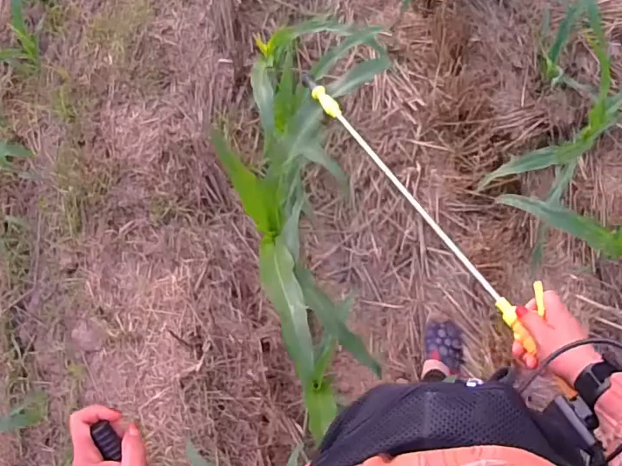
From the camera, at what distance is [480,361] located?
1.187 m

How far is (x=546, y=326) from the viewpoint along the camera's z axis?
516 millimetres

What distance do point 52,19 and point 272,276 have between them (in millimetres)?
1279

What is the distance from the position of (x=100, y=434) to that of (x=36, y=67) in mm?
1393

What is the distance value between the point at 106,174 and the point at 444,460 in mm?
1140

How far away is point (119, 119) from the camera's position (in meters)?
1.303

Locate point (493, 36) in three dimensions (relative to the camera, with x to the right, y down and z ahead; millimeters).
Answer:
(474, -526, 1297)

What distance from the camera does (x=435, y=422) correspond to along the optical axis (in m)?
0.377

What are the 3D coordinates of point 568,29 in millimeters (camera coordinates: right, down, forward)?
(621, -505, 1138)

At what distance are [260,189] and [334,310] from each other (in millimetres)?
254

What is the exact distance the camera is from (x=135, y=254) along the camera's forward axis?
125.0cm

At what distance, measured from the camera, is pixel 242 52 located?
53.61 inches

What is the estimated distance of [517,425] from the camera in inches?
14.38

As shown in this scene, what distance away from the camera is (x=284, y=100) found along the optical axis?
44.79 inches

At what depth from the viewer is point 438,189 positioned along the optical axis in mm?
1299

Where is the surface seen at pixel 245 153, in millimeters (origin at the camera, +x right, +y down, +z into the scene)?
(-161, -191, 1289)
